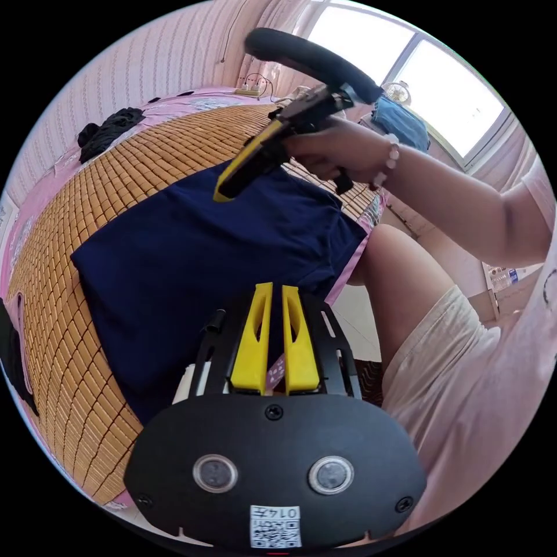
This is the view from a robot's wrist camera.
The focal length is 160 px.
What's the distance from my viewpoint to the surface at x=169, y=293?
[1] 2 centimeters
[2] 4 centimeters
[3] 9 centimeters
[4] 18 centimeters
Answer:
[4] 18 centimeters
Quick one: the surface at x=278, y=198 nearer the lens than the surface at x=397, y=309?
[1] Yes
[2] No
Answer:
[2] No
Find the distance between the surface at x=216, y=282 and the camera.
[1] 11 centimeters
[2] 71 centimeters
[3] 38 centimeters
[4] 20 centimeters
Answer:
[4] 20 centimeters
